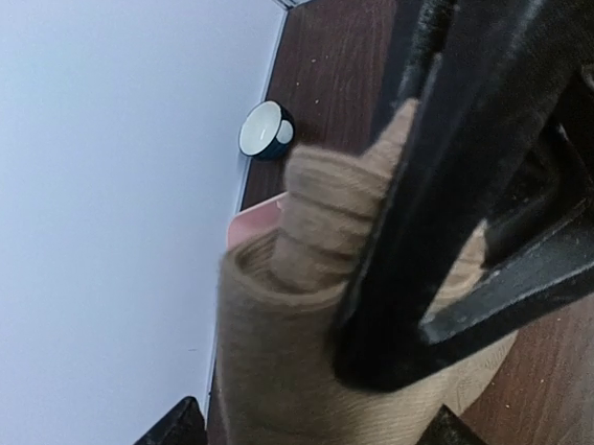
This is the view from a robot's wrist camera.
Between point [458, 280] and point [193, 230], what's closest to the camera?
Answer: Point [458, 280].
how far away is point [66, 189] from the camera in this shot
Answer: About 19.5in.
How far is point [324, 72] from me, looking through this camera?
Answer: About 25.5in.
